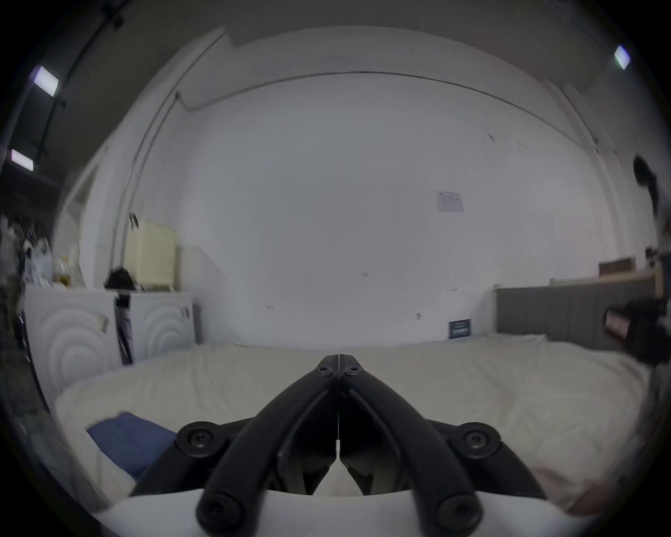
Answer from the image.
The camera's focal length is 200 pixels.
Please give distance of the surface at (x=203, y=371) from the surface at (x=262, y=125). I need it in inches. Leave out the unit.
77
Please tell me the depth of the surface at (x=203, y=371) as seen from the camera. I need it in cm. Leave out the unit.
65
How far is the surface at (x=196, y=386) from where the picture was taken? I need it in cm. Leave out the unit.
52
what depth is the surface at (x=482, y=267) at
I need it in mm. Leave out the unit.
1193
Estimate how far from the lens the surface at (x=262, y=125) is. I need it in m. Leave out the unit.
1.45
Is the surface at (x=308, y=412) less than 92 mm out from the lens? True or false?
true
